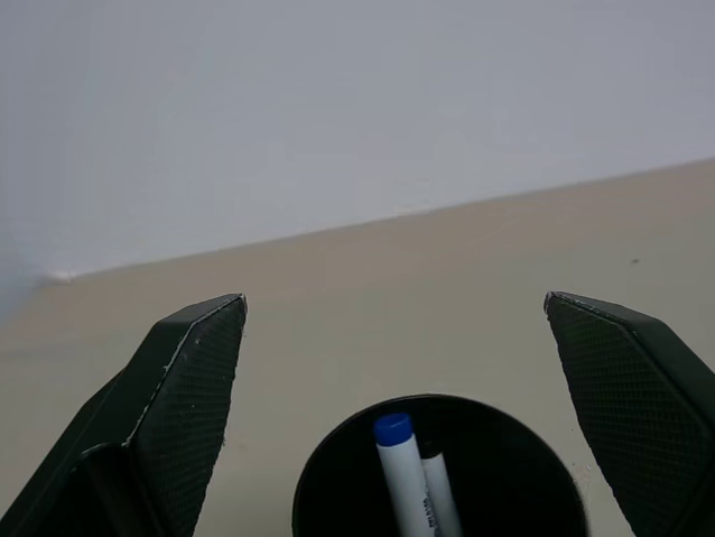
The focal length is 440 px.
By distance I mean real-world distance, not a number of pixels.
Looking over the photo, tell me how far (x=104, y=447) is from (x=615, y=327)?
0.080 metres

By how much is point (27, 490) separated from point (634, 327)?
0.092 meters

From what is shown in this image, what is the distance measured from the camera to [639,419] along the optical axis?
0.231ft

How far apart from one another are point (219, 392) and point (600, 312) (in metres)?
0.074

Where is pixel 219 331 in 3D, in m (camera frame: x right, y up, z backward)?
(-0.027, -0.012, -0.086)

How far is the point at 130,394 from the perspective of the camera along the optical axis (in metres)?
0.061

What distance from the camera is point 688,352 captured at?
0.067 metres

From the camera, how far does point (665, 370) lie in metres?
0.065

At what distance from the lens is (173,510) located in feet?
0.211

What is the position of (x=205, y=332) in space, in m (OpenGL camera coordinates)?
(-0.027, -0.011, -0.078)

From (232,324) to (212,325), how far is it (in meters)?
0.013

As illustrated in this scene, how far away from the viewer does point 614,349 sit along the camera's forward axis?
0.076 meters

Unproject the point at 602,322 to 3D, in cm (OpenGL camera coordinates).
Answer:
(4.5, -1.0, -8.0)

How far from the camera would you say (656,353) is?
68mm

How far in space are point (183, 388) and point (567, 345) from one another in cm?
7.8

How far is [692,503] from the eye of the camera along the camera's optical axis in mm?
60

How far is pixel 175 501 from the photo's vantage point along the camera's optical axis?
0.213 ft

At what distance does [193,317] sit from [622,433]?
0.255ft
